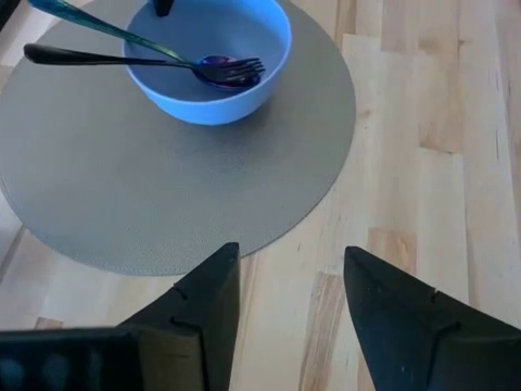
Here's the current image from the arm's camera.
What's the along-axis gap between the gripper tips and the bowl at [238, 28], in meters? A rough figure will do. 0.30
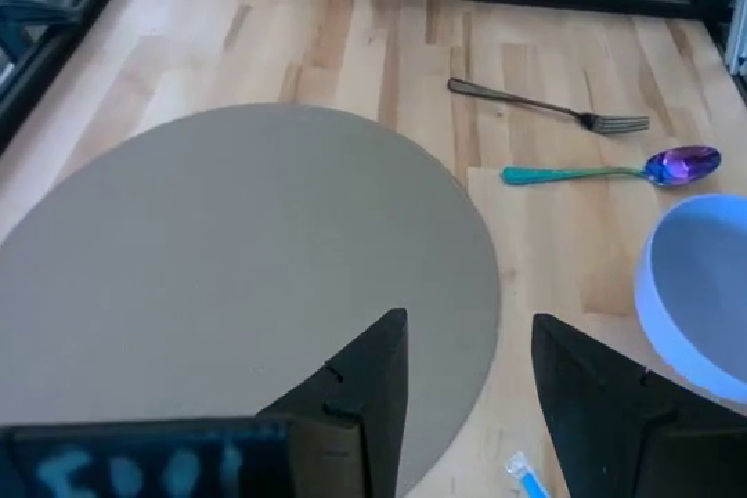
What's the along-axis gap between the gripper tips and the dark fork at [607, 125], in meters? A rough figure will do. 0.38
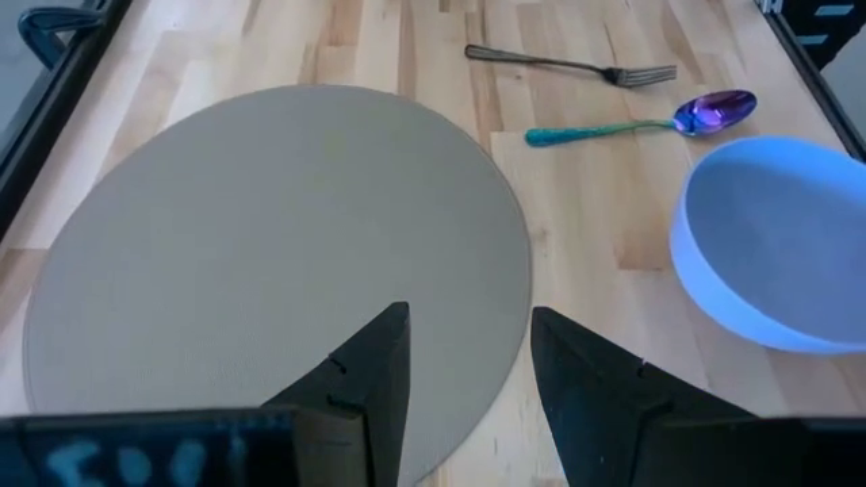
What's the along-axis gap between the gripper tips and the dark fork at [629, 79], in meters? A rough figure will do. 0.37
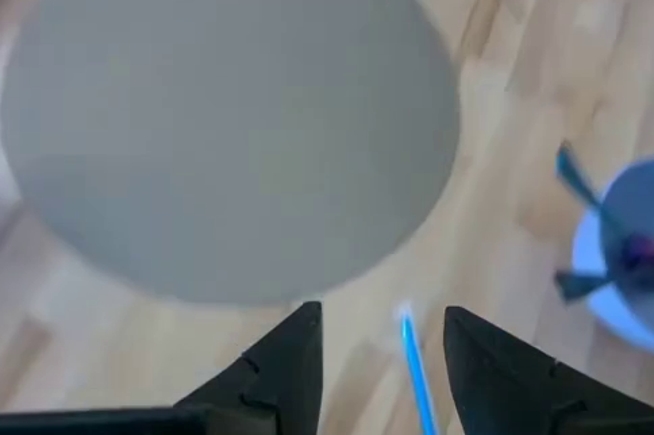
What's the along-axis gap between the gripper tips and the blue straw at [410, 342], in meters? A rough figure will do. 0.19
